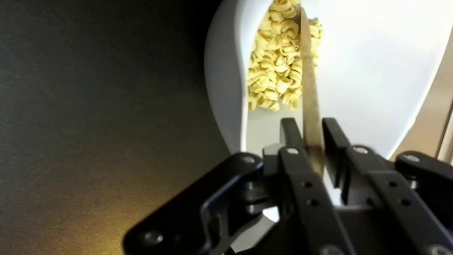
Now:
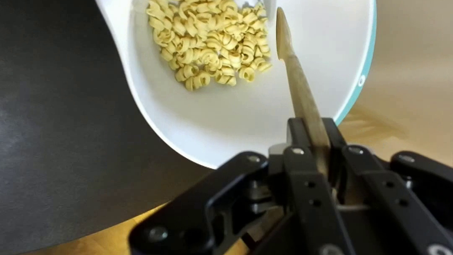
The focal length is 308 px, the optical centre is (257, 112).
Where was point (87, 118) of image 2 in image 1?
[123, 141]
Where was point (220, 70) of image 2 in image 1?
[264, 93]
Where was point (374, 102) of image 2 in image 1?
hidden
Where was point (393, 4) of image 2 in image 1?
hidden
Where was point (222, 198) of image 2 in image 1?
on the gripper
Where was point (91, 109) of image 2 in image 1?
[129, 130]
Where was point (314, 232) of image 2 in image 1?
on the gripper
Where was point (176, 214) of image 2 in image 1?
on the gripper
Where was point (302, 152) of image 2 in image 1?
on the gripper
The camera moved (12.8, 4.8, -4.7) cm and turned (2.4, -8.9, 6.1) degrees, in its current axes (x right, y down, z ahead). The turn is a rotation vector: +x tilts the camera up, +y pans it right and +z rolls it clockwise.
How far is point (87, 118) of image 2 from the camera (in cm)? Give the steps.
In image 1: (123, 141)
Lens distortion: small
Corrected for the turn = (123, 141) rotated by (-2.4, 8.9, -6.1) degrees = (180, 163)
Shift in x = 180 − 87 = 93 px
Pixels from centre = 180 − 257 = -77 px
Depth = (focal length × move right − pixels from centre × move ahead) / shift = (308 × 12.8 − (-77) × (-4.7)) / 93 = (3942.4 − 361.9) / 93 = 3580.5 / 93 = 38.5 cm
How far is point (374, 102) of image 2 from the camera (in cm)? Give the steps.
In image 1: hidden, so can't triangulate
Depth by eye ≈ 107.9 cm
